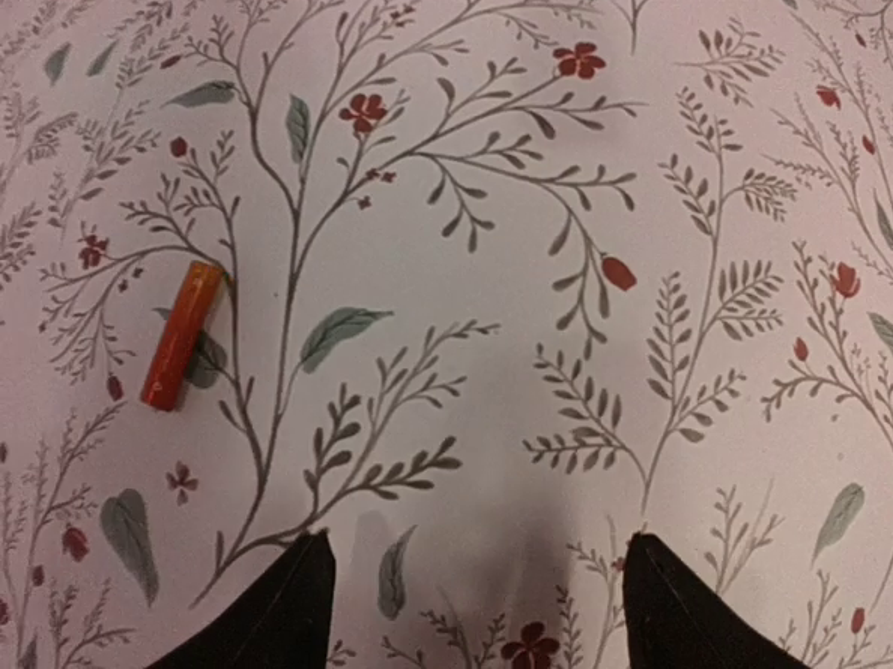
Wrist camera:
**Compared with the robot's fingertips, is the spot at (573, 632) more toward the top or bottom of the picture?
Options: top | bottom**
bottom

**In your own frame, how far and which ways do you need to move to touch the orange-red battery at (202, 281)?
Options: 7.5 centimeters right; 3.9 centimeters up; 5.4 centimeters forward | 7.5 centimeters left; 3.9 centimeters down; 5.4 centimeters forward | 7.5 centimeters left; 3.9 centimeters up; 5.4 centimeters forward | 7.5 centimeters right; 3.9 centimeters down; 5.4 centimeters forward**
7.5 centimeters left; 3.9 centimeters up; 5.4 centimeters forward

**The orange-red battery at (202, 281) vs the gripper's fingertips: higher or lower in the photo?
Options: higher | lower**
higher

